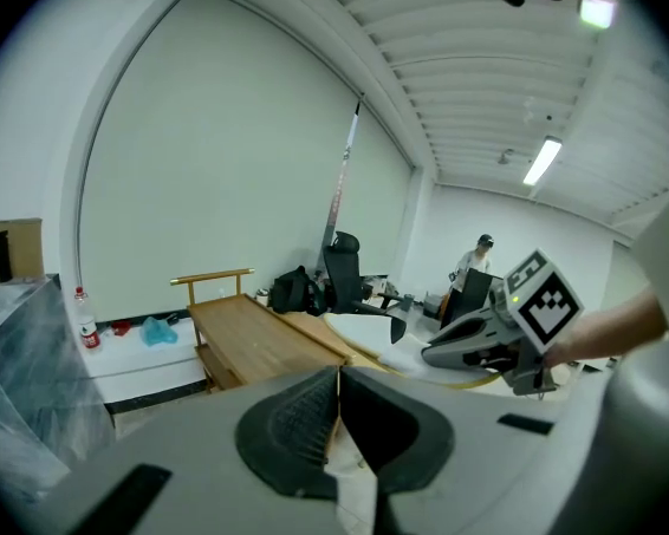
Could you estimate how far the spot at (336, 307) is from the camera (feet)? Roughly is fine. Use a full sentence.
Answer: Looking through the camera, the spot at (336, 307) is about 4 feet away.
Guess how far the spot at (447, 177) is from the lens. Give it in feet. Roughly is fine. Use a full sentence.
Answer: The depth of the spot at (447, 177) is 11 feet.
which is deeper the spot at (332, 124) or the spot at (247, 320)
Use a full sentence.
Answer: Between the spot at (332, 124) and the spot at (247, 320), the greater distance from the camera belongs to the spot at (332, 124).
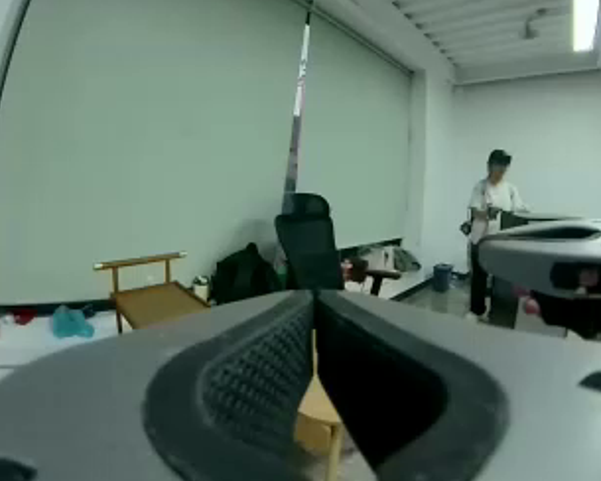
Could you estimate how far the spot at (48, 113) is from the camera (feet)? Roughly is fine. Use a full sentence.
Answer: Looking through the camera, the spot at (48, 113) is about 3 feet away.
Guess how far the spot at (499, 38) is from the lens. Give it in feet. Roughly is fine. Use a full sentence.
Answer: The depth of the spot at (499, 38) is 8 feet.
which is deeper the spot at (410, 0) or the spot at (253, 109)
Use a full sentence.
Answer: Between the spot at (410, 0) and the spot at (253, 109), the greater distance from the camera belongs to the spot at (410, 0).
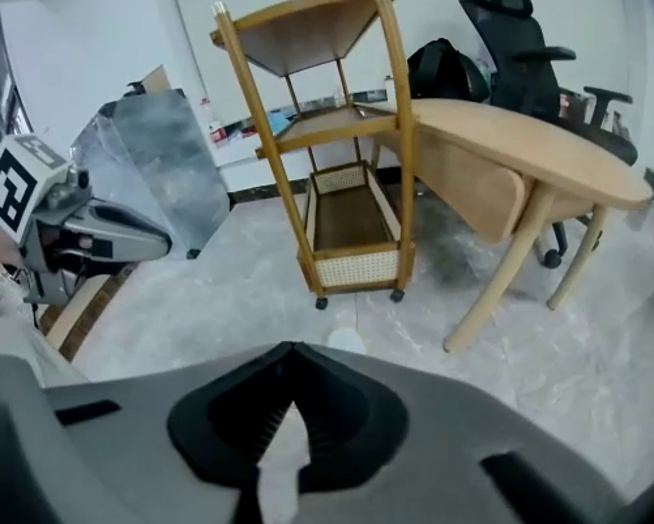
Could you estimate how far the spot at (159, 262) is from the camera (feet)? Roughly is fine. Use a full sentence.
Answer: Looking through the camera, the spot at (159, 262) is about 3 feet away.
Guess how far the spot at (240, 207) is from the lens. Give it in feet. Roughly is fine. Use a full sentence.
Answer: The depth of the spot at (240, 207) is 4 feet.
which is deeper the spot at (162, 241) or the spot at (379, 169)
Use a full sentence.
Answer: Between the spot at (162, 241) and the spot at (379, 169), the greater distance from the camera belongs to the spot at (379, 169).
